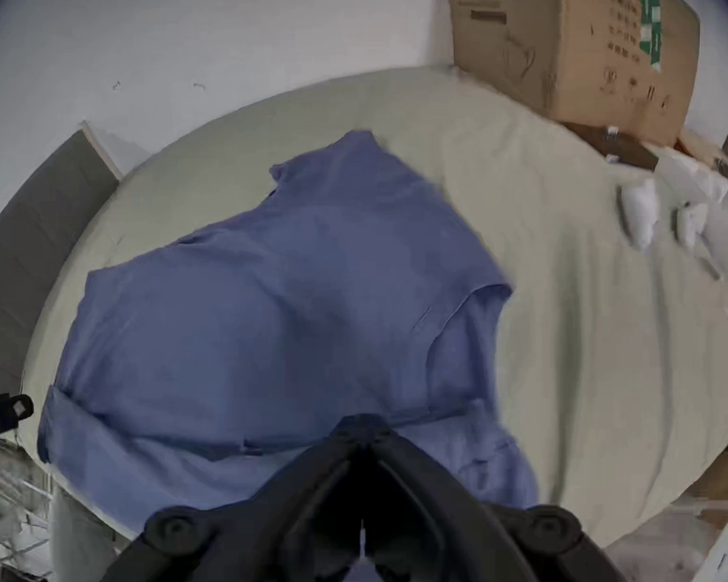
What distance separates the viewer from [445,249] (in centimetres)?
22.1

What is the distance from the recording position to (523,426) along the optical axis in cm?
14.5

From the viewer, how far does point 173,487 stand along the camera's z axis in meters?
0.135

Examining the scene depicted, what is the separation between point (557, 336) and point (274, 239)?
10.71 inches

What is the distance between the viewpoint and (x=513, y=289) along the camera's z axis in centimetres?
20.0

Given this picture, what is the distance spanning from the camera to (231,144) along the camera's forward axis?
536mm

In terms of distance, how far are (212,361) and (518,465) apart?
0.803ft

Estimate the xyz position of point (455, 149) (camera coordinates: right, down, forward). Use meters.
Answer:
(0.128, -0.199, 0.333)

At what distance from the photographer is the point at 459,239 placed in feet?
0.742

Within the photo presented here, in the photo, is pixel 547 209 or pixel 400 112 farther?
pixel 400 112

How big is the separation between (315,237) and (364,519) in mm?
228

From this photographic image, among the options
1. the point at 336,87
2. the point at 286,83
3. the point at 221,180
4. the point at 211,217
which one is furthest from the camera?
the point at 286,83

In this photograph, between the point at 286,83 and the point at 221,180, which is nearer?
the point at 221,180

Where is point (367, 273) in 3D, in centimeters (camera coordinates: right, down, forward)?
(0.3, -1.4, 22.2)

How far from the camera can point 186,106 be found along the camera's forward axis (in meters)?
0.736

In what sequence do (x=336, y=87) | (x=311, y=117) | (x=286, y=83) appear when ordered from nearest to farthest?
(x=311, y=117) < (x=336, y=87) < (x=286, y=83)

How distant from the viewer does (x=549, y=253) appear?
0.216 meters

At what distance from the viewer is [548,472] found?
122 millimetres

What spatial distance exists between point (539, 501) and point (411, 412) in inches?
4.38

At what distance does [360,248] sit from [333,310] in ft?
0.204

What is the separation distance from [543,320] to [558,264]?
0.067 metres

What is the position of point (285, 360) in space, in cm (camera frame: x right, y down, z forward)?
(-6.0, 5.3, 19.5)

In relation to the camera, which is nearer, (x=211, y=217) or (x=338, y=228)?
(x=338, y=228)
